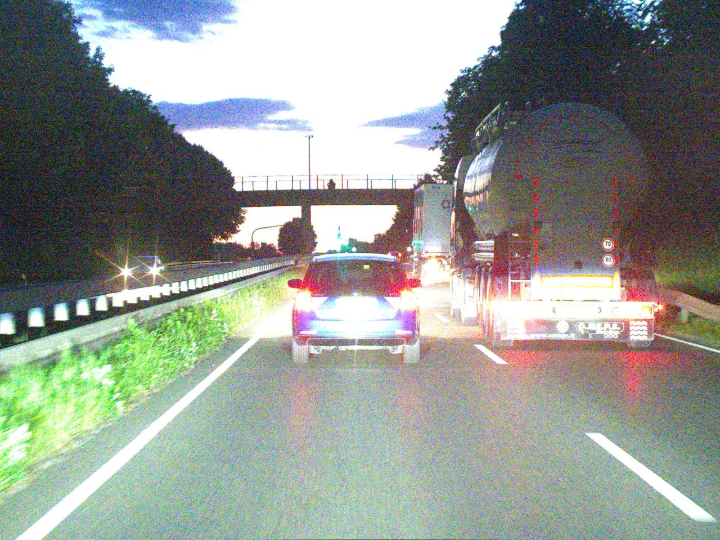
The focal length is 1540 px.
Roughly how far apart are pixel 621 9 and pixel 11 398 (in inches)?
2073

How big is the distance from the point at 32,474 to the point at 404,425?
14.4 ft

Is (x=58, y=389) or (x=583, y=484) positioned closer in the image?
(x=583, y=484)

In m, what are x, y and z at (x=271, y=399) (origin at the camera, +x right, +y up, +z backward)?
(-0.89, -1.29, -15.48)

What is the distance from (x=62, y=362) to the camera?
45.2 ft

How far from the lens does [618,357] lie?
22.2 m

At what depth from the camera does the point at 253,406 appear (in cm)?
1494

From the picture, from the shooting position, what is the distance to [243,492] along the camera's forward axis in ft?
31.6

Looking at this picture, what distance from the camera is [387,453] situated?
449 inches

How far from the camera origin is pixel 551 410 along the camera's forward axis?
1460 cm

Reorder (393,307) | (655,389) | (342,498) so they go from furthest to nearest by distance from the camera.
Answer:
(393,307) > (655,389) > (342,498)

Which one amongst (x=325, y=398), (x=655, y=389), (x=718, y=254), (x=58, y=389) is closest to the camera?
(x=58, y=389)

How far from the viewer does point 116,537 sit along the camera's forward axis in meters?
8.06

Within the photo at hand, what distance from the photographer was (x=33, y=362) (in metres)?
12.8

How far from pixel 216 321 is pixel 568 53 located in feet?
128

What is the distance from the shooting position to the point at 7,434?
9.20 metres

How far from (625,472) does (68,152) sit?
5907cm

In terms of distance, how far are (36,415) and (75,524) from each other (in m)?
2.54

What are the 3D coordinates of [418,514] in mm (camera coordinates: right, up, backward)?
(334, -1391, -8843)

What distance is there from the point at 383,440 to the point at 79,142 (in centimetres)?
5708

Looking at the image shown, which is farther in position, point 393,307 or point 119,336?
point 393,307

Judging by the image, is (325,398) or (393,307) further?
(393,307)

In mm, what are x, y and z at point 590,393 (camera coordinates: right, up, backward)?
(2434, -1302, -16298)
